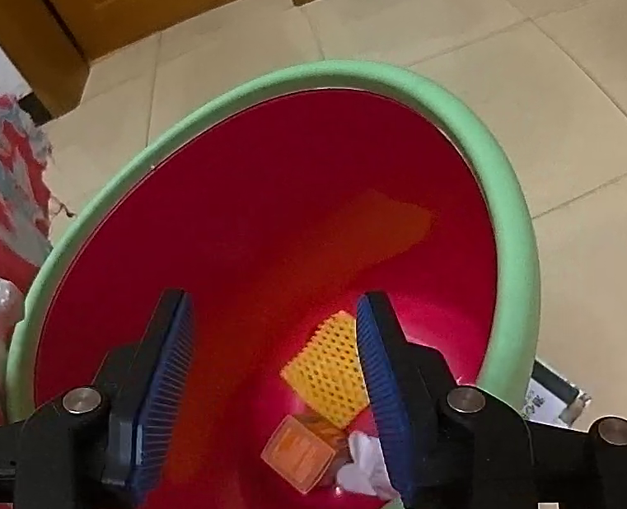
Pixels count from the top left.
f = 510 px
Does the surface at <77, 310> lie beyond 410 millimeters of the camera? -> nope
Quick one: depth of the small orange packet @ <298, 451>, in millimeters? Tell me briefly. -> In camera coordinates, the small orange packet @ <298, 451> has a depth of 353 millimeters.
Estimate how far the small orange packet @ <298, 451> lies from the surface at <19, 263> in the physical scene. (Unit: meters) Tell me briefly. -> As the crow flies, the surface at <19, 263> to the small orange packet @ <298, 451> is 0.233 meters.
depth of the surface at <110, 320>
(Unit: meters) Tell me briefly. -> The surface at <110, 320> has a depth from the camera of 0.287 meters.
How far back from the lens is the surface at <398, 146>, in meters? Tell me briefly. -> Measured from the camera, the surface at <398, 146> is 0.245 meters away.
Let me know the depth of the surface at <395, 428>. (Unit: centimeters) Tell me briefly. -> Measured from the camera, the surface at <395, 428> is 8.8 centimeters away.
